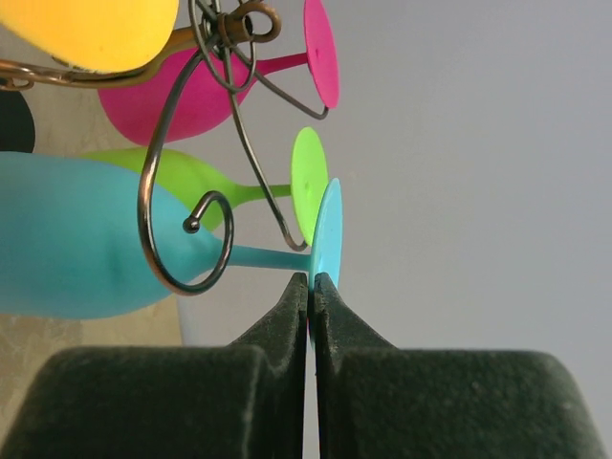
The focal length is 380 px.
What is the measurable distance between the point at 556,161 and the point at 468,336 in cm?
25.3

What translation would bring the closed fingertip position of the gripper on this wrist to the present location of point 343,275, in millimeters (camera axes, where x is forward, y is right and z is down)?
(399, 47, 44)

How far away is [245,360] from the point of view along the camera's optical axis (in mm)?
35

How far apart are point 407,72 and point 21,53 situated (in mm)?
437

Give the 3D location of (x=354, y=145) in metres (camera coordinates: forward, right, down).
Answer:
(0.509, 0.057, -0.120)

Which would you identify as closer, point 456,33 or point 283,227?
point 283,227

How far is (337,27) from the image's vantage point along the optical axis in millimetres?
485

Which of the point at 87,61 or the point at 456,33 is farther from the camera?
the point at 456,33

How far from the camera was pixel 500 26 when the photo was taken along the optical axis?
1.434 feet

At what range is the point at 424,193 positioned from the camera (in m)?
0.497

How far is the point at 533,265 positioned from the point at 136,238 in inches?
19.09

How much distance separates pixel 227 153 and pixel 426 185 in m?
0.292

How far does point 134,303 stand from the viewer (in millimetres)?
172

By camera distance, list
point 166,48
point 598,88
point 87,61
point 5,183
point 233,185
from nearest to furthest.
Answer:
point 87,61
point 5,183
point 166,48
point 233,185
point 598,88

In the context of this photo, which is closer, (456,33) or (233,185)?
(233,185)

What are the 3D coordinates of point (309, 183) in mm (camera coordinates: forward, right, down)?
(233, -2, -32)

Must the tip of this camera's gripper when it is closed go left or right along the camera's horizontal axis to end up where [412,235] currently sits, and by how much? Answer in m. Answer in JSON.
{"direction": "right", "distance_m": 0.138}

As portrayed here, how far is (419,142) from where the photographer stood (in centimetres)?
48.6

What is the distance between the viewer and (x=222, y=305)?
61.7 centimetres

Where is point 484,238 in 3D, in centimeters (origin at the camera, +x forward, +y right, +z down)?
(48.9, 22.5, 0.5)

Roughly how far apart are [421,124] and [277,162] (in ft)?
0.666

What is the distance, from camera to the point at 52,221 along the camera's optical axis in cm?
15.3

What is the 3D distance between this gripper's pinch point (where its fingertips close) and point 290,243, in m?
0.078

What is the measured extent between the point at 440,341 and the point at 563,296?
0.551 ft

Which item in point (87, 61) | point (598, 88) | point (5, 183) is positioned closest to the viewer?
point (87, 61)

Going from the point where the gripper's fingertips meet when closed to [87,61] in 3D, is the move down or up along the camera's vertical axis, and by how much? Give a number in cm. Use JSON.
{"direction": "up", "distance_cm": 5.6}

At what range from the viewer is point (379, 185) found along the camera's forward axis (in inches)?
20.09
